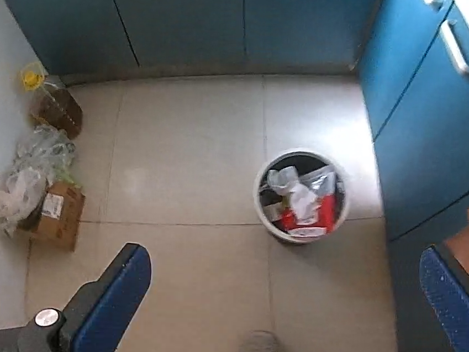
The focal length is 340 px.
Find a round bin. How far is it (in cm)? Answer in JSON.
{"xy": [306, 160], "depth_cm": 88.8}
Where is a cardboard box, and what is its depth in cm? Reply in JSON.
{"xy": [54, 227], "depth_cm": 82.4}
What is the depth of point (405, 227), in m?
0.826
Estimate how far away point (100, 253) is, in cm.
93.7
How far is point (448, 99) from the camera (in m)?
0.614
